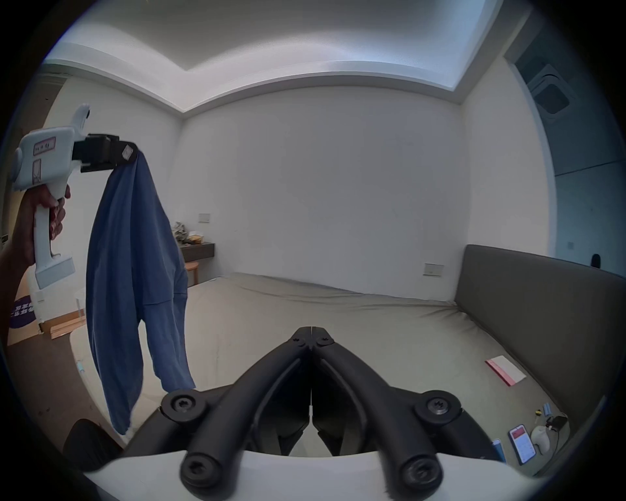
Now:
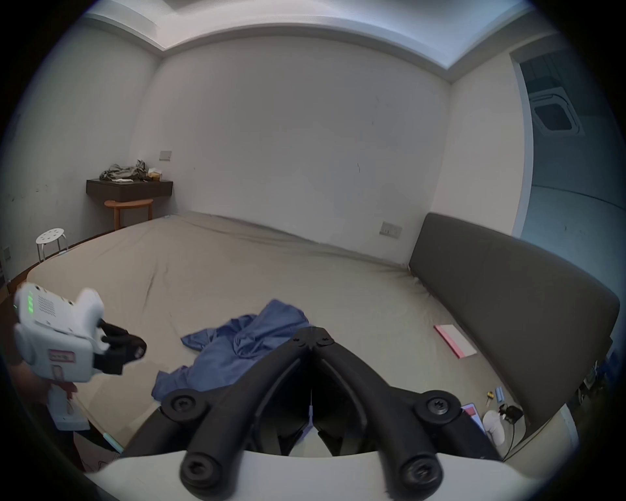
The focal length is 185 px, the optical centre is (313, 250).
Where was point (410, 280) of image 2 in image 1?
[458, 316]
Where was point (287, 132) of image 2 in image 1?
[321, 190]
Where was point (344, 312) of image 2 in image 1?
[404, 365]
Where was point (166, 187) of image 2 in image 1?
[208, 249]
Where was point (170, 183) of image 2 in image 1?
[212, 245]
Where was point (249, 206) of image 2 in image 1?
[295, 265]
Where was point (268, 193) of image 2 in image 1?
[312, 252]
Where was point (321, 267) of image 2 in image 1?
[375, 321]
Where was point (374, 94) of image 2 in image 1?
[394, 137]
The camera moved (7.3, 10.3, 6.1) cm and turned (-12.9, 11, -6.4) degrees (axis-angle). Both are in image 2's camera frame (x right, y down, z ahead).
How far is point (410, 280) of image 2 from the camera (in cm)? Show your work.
In image 1: (458, 316)
Lens distortion: too large to triangulate
Depth by eye: about 117.3 cm
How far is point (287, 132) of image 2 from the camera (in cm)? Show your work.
In image 1: (321, 190)
Lens distortion: too large to triangulate
Depth by eye: about 121.6 cm
